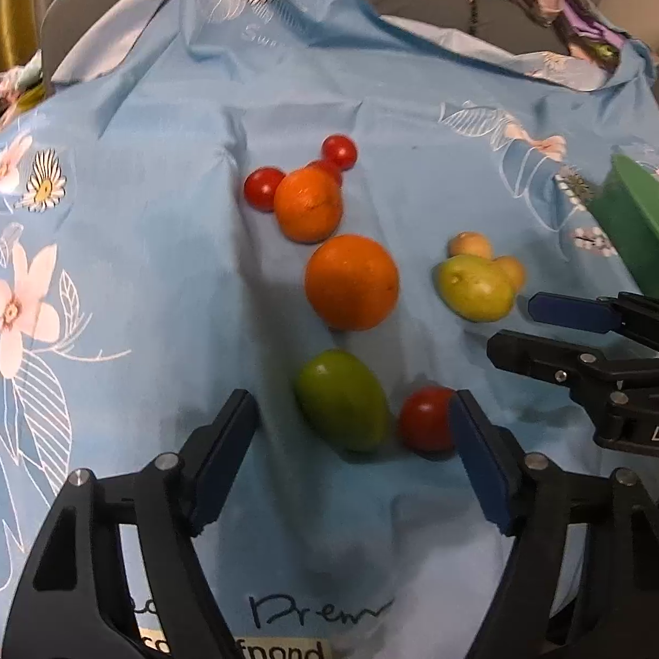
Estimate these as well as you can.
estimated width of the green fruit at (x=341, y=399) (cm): 3
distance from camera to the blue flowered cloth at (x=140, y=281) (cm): 15
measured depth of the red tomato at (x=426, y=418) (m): 0.13
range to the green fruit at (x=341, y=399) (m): 0.12
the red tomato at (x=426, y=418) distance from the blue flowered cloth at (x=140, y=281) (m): 0.16
